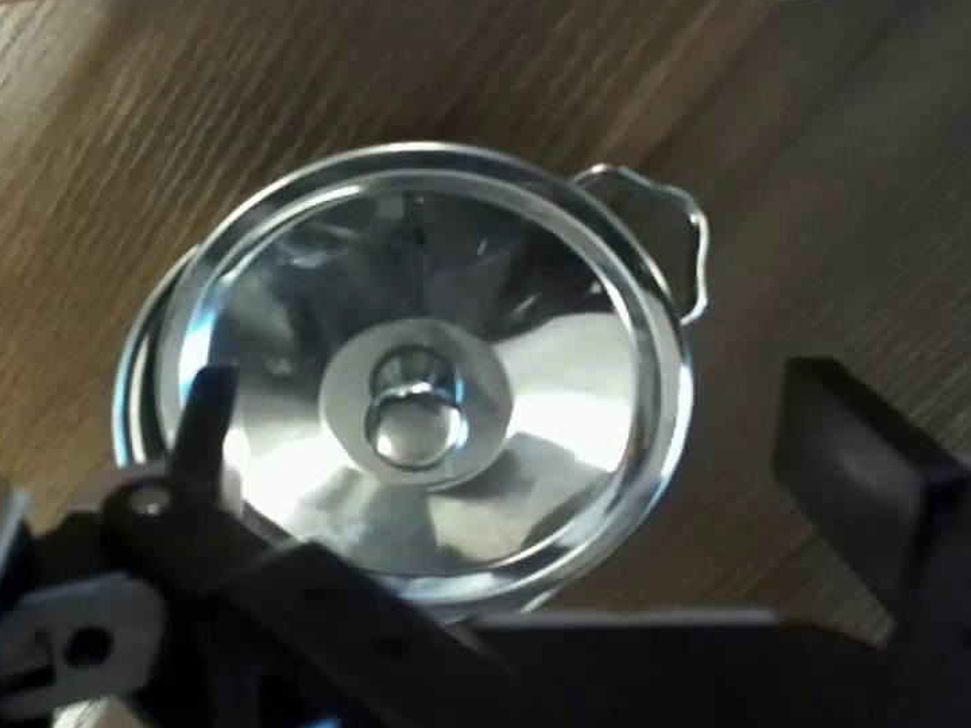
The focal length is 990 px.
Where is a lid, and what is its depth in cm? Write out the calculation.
Location: (422, 291)
Endpoints: (202, 246), (665, 478)
Size in pixels = √((665 − 202)² + (478 − 246)²) = 518 px
Physical size ≈ 10.2 cm
Distance from the camera = focal length × physical size / size in pixels = 990 × 10.2 / 518 = 19.5 cm
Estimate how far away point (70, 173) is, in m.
0.211
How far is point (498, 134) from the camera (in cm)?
20.6
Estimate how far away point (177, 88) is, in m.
0.204
